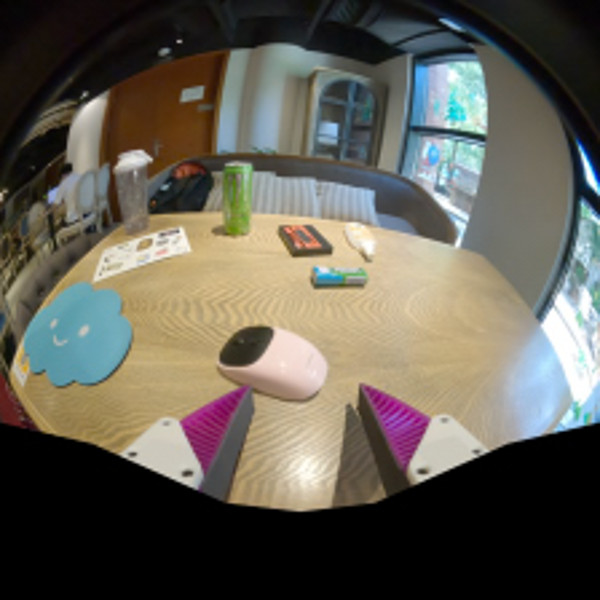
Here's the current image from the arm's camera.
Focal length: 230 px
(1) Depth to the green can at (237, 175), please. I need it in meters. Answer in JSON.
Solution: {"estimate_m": 0.383}
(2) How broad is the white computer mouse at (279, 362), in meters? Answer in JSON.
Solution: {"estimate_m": 0.064}
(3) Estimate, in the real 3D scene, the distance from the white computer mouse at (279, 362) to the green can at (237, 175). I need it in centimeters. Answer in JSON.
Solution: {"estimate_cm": 35.5}
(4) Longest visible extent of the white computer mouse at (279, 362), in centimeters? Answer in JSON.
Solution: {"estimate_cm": 9.8}
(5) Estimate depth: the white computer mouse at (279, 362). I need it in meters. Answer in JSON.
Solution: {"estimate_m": 0.201}
